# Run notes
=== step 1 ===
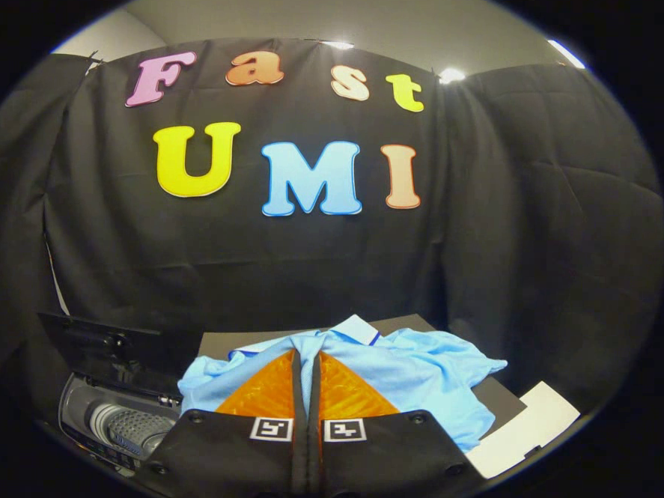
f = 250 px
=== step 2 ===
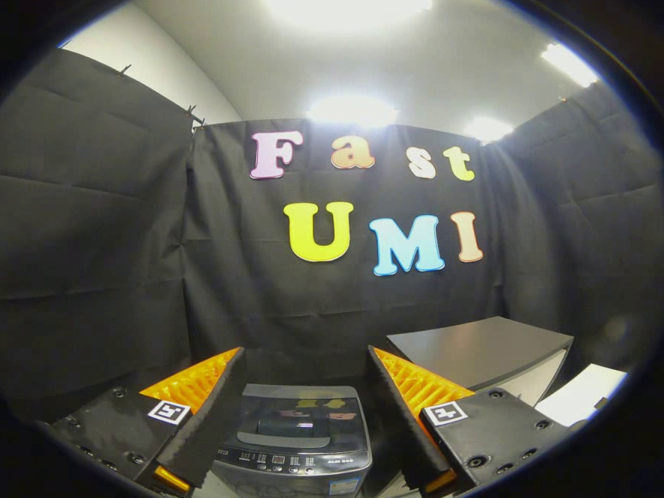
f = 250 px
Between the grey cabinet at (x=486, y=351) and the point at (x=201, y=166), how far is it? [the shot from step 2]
Approximately 132.4 cm

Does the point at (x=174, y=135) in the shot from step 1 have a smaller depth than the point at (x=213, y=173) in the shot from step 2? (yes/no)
Yes

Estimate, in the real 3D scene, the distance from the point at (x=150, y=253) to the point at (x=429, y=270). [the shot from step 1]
Approximately 112.1 cm

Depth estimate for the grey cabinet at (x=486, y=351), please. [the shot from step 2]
Approximately 36.5 cm

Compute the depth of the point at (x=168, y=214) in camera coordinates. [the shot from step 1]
Approximately 68.1 cm

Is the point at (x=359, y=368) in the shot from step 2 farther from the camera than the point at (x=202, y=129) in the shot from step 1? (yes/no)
Yes

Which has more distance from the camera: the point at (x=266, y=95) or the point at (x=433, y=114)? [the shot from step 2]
The point at (x=433, y=114)

